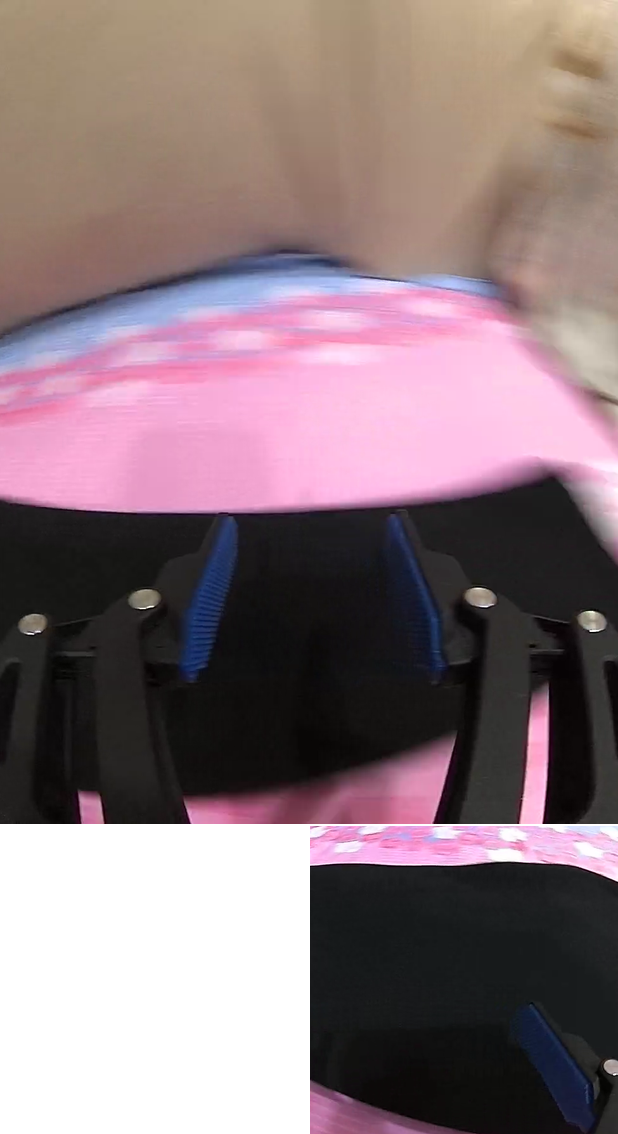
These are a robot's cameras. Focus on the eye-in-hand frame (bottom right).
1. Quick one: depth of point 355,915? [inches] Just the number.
8.9
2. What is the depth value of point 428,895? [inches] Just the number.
9.9
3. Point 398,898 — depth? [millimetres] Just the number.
244
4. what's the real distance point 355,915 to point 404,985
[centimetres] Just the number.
7.6
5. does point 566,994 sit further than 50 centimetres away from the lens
No
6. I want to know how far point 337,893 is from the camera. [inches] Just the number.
9.1
